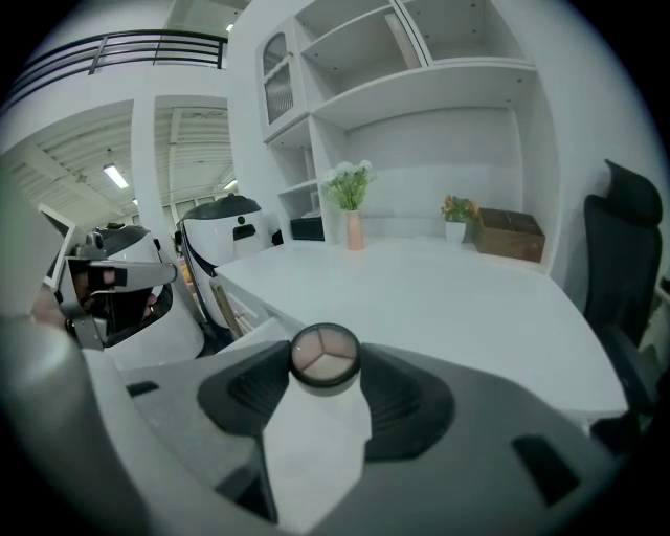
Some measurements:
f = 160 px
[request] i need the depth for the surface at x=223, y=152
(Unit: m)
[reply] 2.50
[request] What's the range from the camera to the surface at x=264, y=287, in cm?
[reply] 35
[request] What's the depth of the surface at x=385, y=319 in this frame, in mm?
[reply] 208
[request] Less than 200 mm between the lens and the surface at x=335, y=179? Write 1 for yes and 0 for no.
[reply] 0
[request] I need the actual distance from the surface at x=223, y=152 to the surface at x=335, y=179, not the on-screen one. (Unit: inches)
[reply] 145
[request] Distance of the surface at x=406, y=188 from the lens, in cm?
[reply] 56
